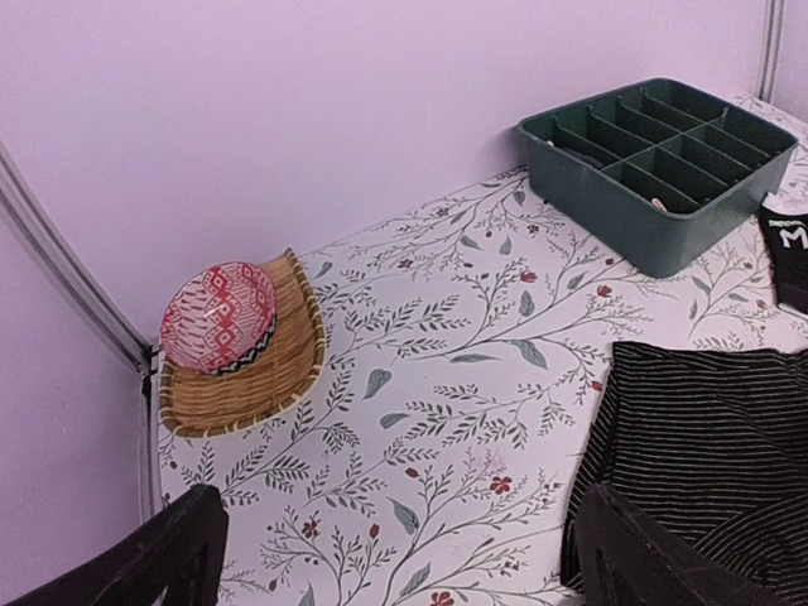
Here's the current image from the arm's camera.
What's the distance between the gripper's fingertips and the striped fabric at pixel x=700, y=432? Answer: The fingertips are 274 mm from the striped fabric at pixel x=700, y=432.
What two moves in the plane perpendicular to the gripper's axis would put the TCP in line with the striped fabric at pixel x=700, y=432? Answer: The in-plane displacement from the gripper axis to the striped fabric at pixel x=700, y=432 amounts to 218 mm to the right and 110 mm down.
